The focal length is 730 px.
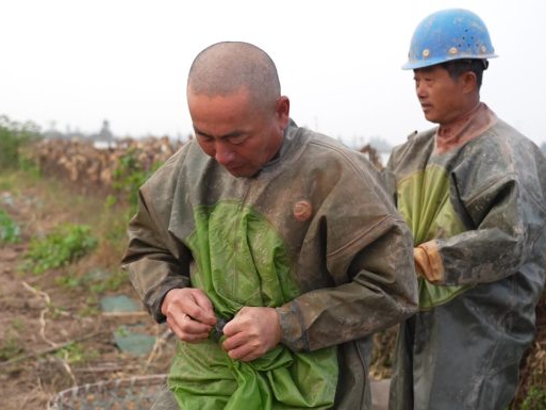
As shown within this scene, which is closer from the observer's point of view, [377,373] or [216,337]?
[216,337]

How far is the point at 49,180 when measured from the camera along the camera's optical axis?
22986 mm

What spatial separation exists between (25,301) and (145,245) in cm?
651

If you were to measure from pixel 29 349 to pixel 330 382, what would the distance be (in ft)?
17.1

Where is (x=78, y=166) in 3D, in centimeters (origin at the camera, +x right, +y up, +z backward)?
(-514, 101, -1919)

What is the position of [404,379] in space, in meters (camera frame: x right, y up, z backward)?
(0.57, -0.76, -3.18)

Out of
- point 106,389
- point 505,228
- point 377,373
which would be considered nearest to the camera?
point 505,228

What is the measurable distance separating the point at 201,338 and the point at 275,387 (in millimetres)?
248

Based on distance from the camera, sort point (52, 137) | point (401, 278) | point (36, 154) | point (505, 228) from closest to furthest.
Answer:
1. point (401, 278)
2. point (505, 228)
3. point (36, 154)
4. point (52, 137)

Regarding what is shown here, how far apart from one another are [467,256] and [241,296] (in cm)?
106

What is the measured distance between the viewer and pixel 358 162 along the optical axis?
2022 mm

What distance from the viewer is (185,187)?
2.19 metres

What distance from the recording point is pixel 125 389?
4.56 meters

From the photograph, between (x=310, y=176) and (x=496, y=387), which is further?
(x=496, y=387)

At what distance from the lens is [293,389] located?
2009 millimetres

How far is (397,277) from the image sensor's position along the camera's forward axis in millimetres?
1944

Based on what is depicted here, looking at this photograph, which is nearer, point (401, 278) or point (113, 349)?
point (401, 278)

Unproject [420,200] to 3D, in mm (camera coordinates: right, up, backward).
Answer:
(638, 18, -3158)

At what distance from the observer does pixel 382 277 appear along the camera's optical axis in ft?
6.40

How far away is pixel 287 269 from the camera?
205cm

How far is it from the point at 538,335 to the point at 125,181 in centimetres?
730

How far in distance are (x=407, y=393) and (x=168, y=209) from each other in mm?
1549

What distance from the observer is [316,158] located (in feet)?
6.60
